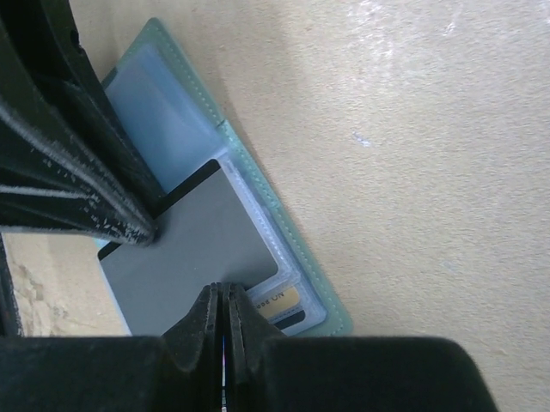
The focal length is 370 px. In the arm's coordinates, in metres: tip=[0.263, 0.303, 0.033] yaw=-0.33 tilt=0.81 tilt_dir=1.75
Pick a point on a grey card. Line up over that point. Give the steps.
Grey card: at (208, 249)
Spot straight below the gripper: (248, 287)
Offset right in the image ≈ -0.014 m
Offset up in the image ≈ 0.017 m
Image right, in the arm's axes = (cos(yaw), sin(yaw)) = (cos(-0.33), sin(-0.33)) = (0.946, -0.324)
Image up, in the arm's axes = (-sin(yaw), cos(yaw)) = (0.324, 0.946)
Move = offset right · image right + offset up · image up = -0.014 · (0.946, -0.324) + 0.017 · (0.324, 0.946) = (-0.008, 0.021) m
Goal = tip + move = (0.263, 0.303) + (-0.008, 0.021) = (0.255, 0.324) m
Length of the move = √((-0.008)² + 0.021²) = 0.022 m
Already lined up (within 0.02 m)? 0.022 ≥ 0.02, so no
